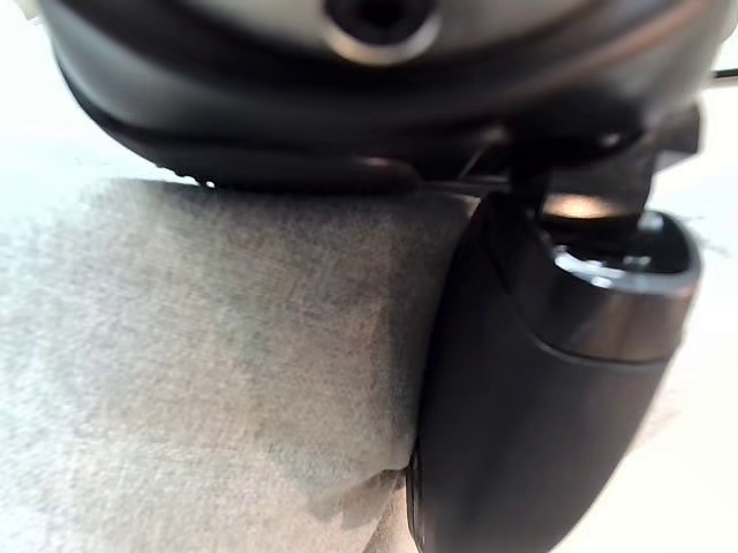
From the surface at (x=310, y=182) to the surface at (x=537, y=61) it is 39 millimetres.
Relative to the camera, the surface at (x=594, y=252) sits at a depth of 53 millimetres.
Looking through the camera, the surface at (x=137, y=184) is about 66 millimetres away.
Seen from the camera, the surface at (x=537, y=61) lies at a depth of 42 millimetres.
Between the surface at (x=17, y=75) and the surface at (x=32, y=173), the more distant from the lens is the surface at (x=17, y=75).
